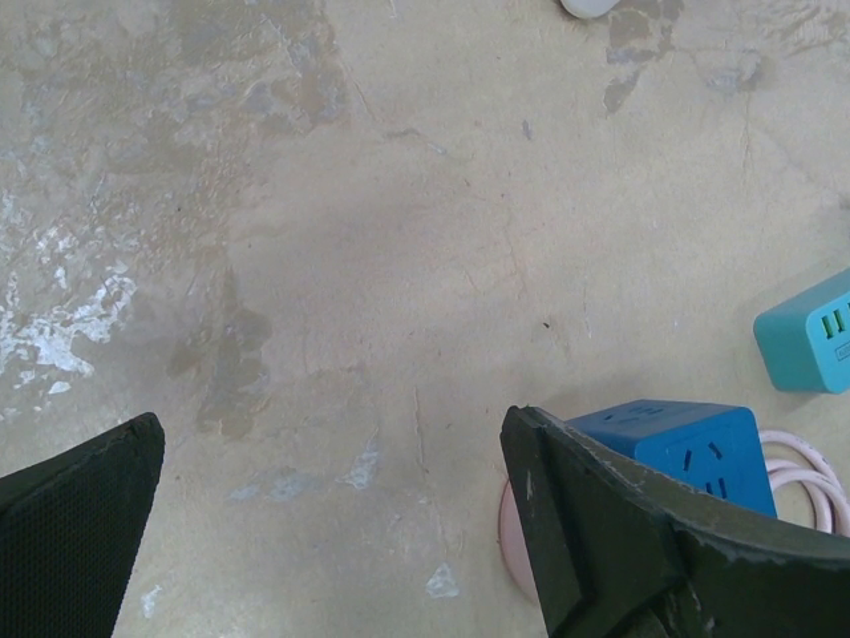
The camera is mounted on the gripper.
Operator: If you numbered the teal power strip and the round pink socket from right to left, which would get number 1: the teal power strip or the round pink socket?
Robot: the teal power strip
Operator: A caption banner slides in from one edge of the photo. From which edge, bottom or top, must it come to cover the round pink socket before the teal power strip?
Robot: bottom
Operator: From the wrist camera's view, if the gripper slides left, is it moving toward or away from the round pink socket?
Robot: away from
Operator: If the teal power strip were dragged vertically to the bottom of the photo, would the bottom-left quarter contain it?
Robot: no
